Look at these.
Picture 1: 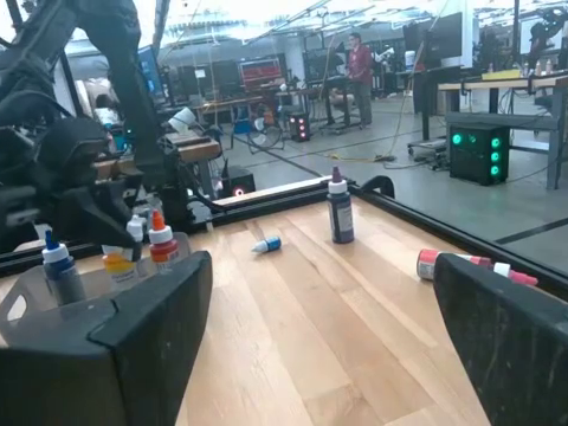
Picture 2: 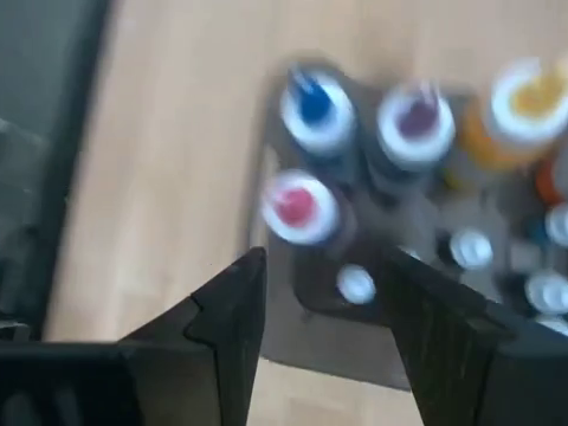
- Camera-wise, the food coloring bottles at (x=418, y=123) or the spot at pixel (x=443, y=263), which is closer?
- The food coloring bottles at (x=418, y=123)
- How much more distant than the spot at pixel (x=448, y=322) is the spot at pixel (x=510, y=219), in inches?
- About 5.9 inches
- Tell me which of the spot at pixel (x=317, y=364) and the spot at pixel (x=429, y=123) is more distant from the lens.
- The spot at pixel (x=317, y=364)
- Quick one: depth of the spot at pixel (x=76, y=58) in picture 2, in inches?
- About 11.9 inches
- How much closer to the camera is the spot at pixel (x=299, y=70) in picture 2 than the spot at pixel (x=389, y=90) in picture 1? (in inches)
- 172.8 inches
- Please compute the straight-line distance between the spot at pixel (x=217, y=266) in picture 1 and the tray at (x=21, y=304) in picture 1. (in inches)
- About 9.9 inches
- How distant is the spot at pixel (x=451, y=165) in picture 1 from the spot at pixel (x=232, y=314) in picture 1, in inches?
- About 130.6 inches
